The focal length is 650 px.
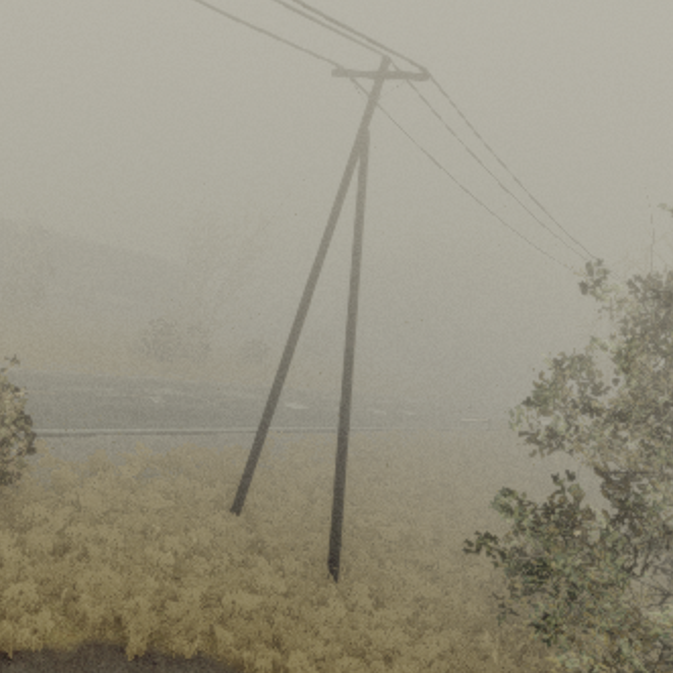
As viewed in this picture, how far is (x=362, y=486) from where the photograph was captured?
2317cm

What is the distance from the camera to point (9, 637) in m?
9.53

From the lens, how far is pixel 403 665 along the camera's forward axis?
12.5m

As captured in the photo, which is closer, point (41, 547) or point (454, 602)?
point (41, 547)

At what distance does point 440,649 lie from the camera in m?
13.6

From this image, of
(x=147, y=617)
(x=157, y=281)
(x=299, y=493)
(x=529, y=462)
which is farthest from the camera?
(x=157, y=281)

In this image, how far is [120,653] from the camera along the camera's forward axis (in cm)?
1048

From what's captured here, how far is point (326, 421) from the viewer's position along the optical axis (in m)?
33.1

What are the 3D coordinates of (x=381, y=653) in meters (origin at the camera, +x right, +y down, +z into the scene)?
(0.81, 6.31, 12.86)

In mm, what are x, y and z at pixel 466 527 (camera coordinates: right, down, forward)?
(4293, 6624, 22856)

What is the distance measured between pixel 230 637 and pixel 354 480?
43.2 feet

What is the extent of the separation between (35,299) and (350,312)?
28.4m

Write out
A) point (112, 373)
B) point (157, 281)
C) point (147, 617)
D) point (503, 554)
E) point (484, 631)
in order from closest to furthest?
point (147, 617) → point (503, 554) → point (484, 631) → point (112, 373) → point (157, 281)

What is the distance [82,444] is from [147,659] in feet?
33.7

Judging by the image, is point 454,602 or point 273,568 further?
point 454,602

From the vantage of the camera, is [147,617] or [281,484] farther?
[281,484]

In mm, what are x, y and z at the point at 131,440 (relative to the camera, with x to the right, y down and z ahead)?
(-7050, 3578, 21245)

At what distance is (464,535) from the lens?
21137mm
